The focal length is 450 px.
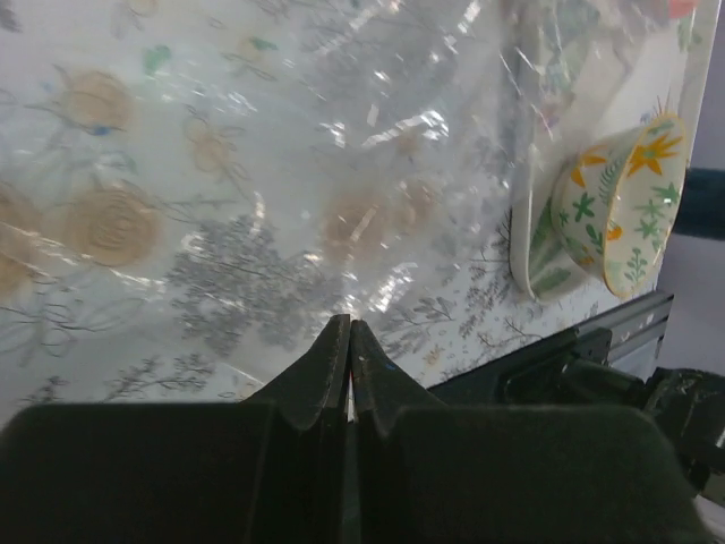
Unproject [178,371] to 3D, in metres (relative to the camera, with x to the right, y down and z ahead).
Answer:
(-0.070, 0.038, 0.176)

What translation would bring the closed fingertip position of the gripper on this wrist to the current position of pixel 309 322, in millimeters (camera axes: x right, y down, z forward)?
(-20, 4, 63)

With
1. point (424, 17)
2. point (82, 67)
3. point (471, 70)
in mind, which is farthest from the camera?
point (471, 70)

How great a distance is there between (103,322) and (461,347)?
0.22m

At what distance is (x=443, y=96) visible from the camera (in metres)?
0.23

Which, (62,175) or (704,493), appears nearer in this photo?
(62,175)

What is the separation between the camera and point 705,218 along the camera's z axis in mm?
395

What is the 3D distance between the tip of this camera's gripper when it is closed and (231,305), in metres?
0.06

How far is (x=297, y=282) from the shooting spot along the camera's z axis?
0.20 metres

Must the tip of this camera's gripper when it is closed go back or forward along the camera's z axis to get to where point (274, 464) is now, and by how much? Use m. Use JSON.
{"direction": "back", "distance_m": 0.114}

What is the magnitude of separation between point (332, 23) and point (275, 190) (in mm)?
74

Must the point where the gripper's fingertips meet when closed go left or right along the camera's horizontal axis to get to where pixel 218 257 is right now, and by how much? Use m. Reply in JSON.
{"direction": "left", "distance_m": 0.052}

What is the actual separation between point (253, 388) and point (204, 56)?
136 millimetres

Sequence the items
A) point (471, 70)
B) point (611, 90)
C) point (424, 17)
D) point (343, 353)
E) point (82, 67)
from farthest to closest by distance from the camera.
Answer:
point (611, 90), point (471, 70), point (424, 17), point (82, 67), point (343, 353)

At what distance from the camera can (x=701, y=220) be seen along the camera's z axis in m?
0.40

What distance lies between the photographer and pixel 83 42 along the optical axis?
132mm

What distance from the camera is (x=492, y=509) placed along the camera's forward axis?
0.03m

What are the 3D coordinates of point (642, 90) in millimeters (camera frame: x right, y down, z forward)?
(244, -157, 370)

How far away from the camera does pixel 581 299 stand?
1.336 feet

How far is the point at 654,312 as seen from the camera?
0.56 metres

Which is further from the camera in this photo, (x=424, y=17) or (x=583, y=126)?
(x=583, y=126)

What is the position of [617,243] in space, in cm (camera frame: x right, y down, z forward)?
(20.3, -2.5, 33.9)

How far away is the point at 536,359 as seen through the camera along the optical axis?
368 mm

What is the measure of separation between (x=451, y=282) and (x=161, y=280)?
0.17 meters

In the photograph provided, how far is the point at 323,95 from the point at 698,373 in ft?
1.09

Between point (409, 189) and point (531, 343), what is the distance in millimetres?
205
